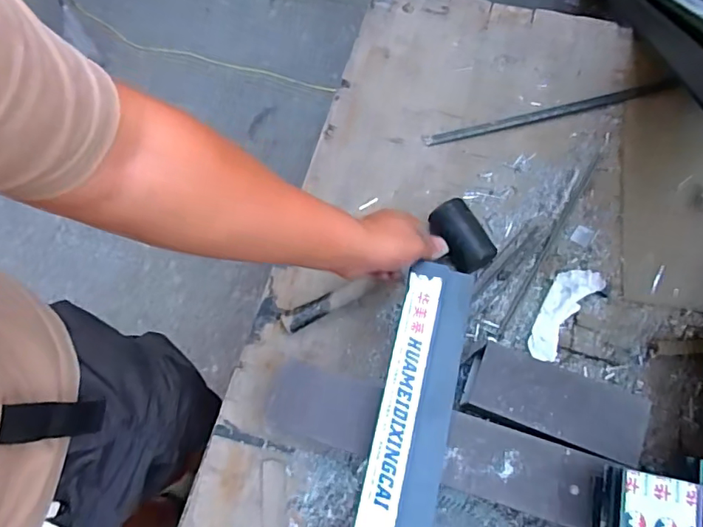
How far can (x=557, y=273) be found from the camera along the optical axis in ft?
2.385

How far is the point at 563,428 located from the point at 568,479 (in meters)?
0.055

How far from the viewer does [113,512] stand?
634 millimetres

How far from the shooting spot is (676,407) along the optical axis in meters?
0.654

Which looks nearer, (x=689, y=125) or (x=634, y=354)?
(x=634, y=354)

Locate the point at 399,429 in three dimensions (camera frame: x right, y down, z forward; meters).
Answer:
(0.050, 0.172, 0.526)

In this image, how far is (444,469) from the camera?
56.2 cm

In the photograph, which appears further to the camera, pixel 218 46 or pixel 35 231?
pixel 218 46

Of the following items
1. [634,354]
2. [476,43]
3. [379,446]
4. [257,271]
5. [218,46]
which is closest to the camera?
[379,446]

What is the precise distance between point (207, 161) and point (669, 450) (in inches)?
25.40

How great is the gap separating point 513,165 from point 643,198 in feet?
0.645

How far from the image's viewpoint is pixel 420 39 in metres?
0.864

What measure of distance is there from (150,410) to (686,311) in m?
0.731

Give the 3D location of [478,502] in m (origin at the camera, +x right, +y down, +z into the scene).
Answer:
(0.156, 0.293, 0.619)

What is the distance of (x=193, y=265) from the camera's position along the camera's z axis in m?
1.477

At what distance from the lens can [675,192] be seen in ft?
2.490

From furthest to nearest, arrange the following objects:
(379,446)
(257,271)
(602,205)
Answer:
(257,271) → (602,205) → (379,446)

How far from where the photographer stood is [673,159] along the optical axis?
0.774m

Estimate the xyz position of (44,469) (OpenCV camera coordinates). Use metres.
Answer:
(-0.286, 0.193, 0.472)

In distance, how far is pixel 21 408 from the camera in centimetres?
40.6

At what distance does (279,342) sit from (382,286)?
0.162m

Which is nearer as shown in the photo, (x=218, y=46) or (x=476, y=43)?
(x=476, y=43)

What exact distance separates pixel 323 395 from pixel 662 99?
705mm
